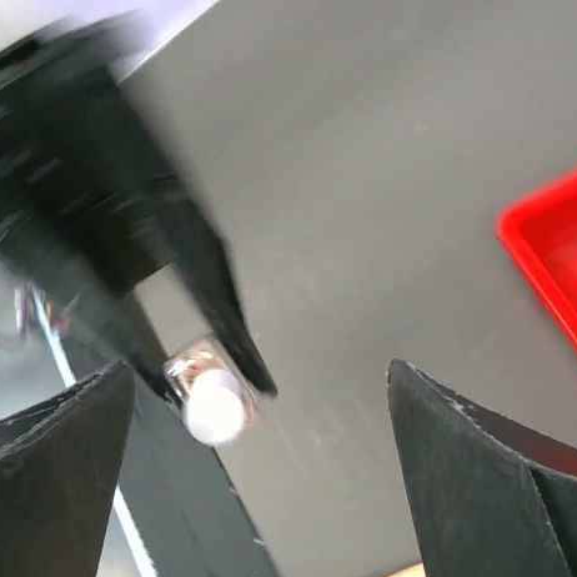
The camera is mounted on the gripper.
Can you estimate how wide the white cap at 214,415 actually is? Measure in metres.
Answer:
0.020 metres
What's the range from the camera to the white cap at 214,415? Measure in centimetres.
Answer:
15.8 centimetres
